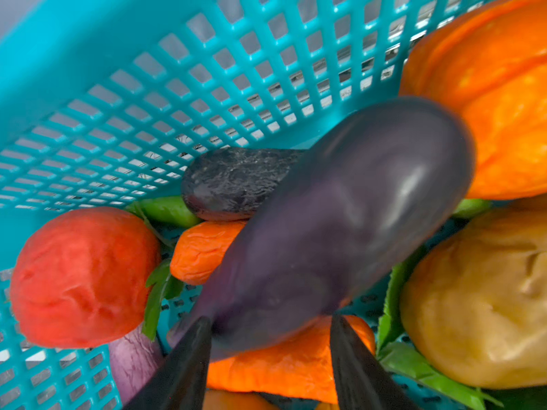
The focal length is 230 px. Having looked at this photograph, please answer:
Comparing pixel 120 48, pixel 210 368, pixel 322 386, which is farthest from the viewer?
pixel 210 368

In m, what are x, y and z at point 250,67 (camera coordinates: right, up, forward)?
(-0.009, 0.049, 0.086)

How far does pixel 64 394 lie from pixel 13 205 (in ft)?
0.374

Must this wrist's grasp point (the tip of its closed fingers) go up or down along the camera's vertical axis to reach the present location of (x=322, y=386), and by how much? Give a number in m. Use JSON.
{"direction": "down", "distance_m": 0.038}

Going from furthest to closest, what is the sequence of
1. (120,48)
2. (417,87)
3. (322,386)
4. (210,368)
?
(210,368) → (322,386) → (417,87) → (120,48)

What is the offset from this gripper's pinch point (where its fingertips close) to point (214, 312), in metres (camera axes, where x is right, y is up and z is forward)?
(-0.024, 0.003, 0.008)

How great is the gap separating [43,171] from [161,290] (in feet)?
0.278

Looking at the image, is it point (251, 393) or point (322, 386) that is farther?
point (251, 393)

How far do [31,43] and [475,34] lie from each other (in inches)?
5.22

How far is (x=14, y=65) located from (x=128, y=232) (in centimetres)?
9.0

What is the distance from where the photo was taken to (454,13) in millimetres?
89

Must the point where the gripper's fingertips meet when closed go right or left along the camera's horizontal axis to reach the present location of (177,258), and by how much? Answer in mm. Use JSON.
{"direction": "left", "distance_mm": 54}

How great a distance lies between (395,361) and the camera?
0.113 m

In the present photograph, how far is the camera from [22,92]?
0.069 meters

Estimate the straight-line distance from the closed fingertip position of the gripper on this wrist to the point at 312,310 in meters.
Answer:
0.026

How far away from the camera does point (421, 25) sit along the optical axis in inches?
3.59

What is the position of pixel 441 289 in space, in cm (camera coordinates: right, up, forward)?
(6.9, -3.3, 9.7)

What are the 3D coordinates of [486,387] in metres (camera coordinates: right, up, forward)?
(0.083, -0.067, 0.094)

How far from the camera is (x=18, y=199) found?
125 millimetres

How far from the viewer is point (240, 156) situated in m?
0.121

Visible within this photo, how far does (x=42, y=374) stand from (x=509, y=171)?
25.4cm

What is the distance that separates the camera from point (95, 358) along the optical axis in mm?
168

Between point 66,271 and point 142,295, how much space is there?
1.54 inches

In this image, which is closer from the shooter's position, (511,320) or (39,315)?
(511,320)

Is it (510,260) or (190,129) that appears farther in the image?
(190,129)

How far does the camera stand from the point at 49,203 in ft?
0.454

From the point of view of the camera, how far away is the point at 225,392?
144 millimetres
